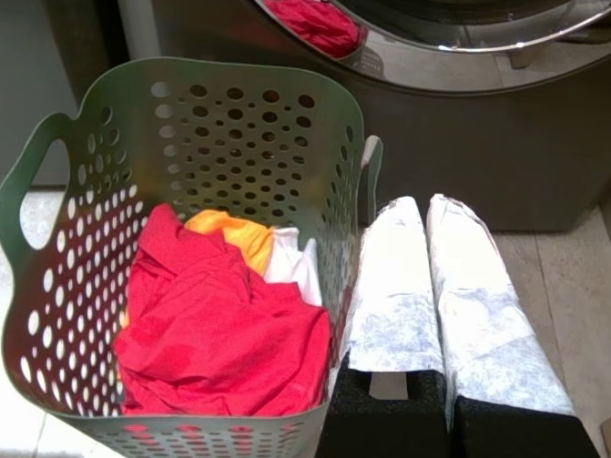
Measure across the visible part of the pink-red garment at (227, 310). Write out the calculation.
Actual span ≈ 22.9 cm
Edge pixels: (128, 309), (326, 312)
Span in pixels = √((326 - 128)² + (312 - 309)²) = 198 px
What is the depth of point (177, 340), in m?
0.61
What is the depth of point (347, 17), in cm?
58.0
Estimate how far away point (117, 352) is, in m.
0.62
